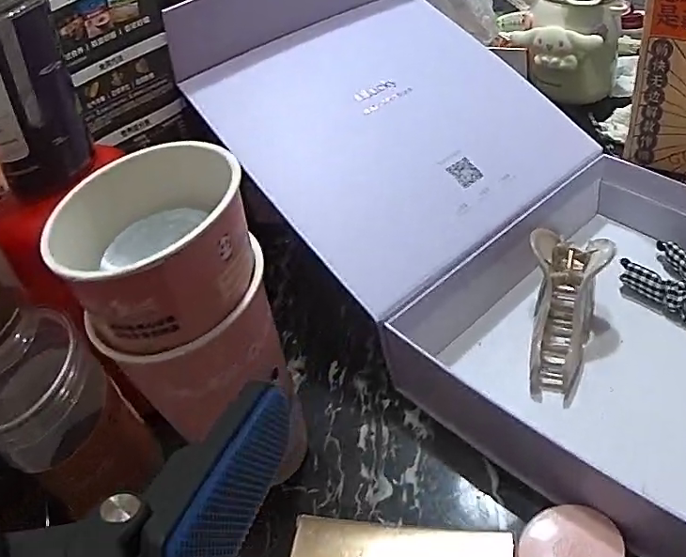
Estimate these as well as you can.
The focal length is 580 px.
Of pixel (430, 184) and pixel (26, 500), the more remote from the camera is pixel (430, 184).
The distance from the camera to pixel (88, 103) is 35.6 cm.
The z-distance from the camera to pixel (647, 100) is 34.2 cm.
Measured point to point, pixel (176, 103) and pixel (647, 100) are 33.0 cm apart.
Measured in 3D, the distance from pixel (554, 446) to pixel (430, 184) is 18.1 cm.
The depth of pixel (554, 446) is 23.7 cm.
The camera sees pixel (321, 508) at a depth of 29.8 cm.
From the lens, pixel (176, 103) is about 38.4 cm away.
